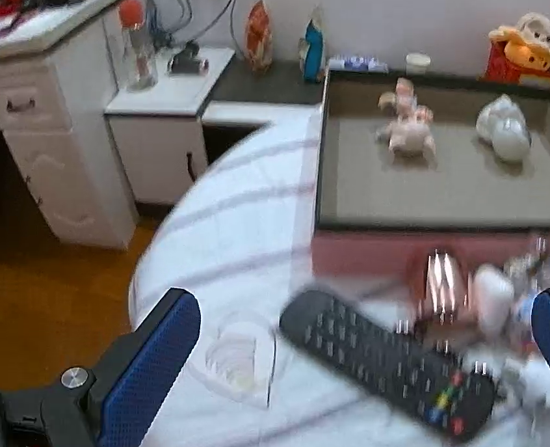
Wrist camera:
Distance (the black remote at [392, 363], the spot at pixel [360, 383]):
2.4cm
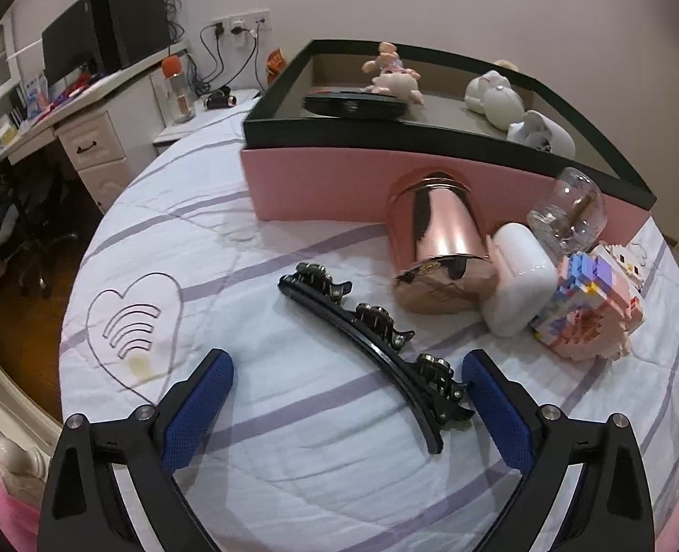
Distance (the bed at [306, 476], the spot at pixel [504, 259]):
11.4cm
